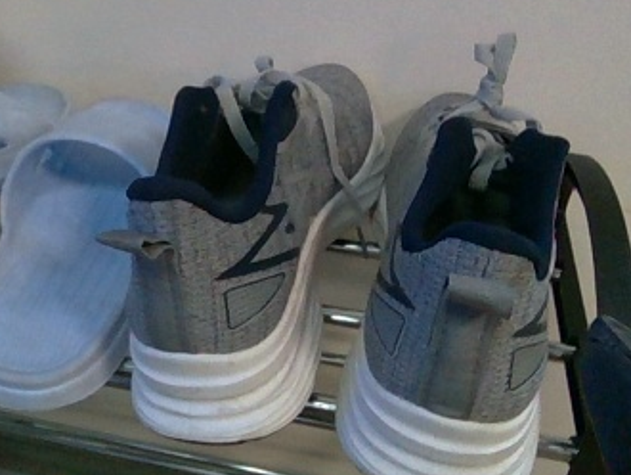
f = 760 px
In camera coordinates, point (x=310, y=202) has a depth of 34.3 centimetres.
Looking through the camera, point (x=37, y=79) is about 50.1 centimetres away.
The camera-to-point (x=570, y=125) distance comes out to 49.4 centimetres.
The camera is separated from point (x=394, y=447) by 29.7 centimetres.
